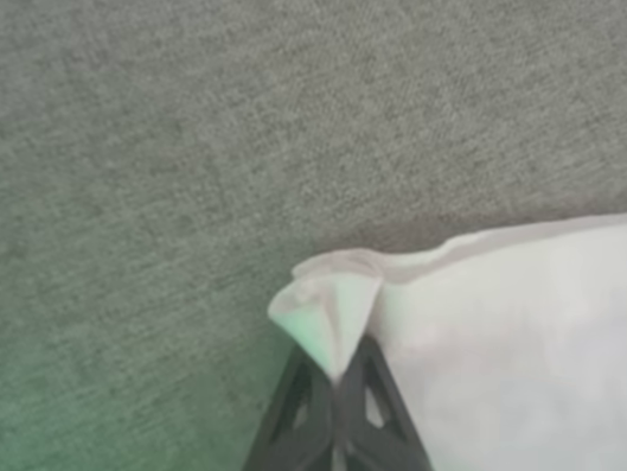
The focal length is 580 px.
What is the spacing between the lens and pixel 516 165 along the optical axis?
12.3 centimetres

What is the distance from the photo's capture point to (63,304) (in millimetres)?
102

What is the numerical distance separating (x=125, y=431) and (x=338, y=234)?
5.2 cm

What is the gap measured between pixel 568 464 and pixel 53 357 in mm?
98

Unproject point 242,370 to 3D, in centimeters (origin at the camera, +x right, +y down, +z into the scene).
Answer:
(-1.3, 2.4, 10.6)

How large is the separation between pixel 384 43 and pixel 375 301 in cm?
5.5

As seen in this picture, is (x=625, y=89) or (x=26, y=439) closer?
(x=26, y=439)

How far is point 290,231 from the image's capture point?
0.11m

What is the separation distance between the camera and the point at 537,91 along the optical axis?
0.13 meters

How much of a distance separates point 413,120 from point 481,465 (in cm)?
7.0

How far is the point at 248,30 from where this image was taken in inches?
4.56

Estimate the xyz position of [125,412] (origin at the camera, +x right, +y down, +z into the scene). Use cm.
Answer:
(-3.3, 3.1, 10.1)

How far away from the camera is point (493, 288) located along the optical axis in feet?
0.35

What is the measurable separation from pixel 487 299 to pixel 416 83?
47 mm

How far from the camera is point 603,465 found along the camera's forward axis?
0.361 feet

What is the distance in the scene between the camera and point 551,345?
10.9 centimetres

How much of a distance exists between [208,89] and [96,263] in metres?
0.04

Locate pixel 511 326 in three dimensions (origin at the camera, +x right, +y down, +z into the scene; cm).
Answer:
(3.8, 1.7, 10.8)

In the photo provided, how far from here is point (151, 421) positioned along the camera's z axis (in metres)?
0.10
